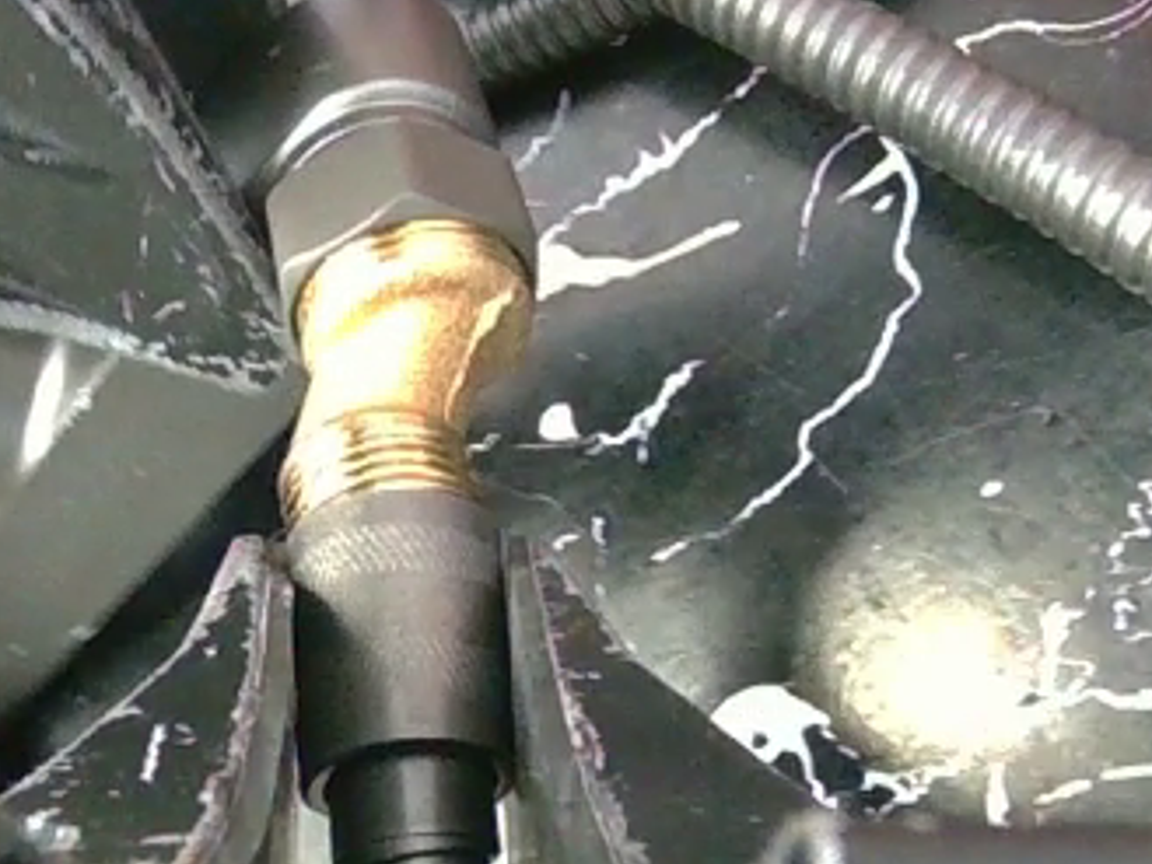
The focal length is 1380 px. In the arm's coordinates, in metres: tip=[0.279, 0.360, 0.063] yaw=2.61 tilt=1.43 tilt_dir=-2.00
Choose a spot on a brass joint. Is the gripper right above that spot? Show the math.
Brass joint: at (414, 313)
Going straight down, the gripper lands at: (424, 567)
Gap right in the image: about 0.013 m
Gap up in the image: about 0.018 m
Image right, in the arm's axes = (cos(yaw), sin(yaw)) = (cos(2.61), sin(2.61)) = (-0.862, 0.507)
Image up, in the arm's axes = (-sin(yaw), cos(yaw)) = (-0.507, -0.862)
Move = gap right * image right + gap up * image up = 0.013 * (-0.862, 0.507) + 0.018 * (-0.507, -0.862) = (-0.020, -0.009) m
Goal = tip + move = (0.279, 0.360) + (-0.020, -0.009) = (0.259, 0.351) m
Distance to move = sqrt((-0.020)^2 + (-0.009)^2) = 0.022 m
Lined up (within 0.02 m)? 0.022 >= 0.02, so no
